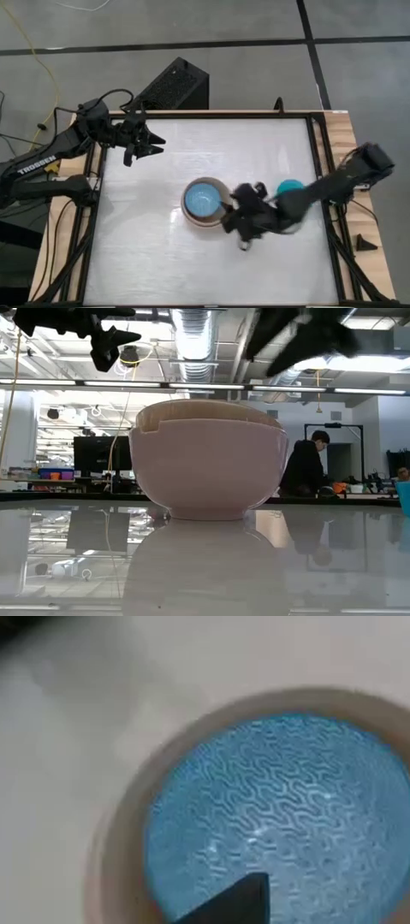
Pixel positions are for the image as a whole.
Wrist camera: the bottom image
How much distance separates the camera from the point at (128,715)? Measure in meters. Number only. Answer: 0.417
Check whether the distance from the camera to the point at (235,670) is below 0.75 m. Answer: Yes.
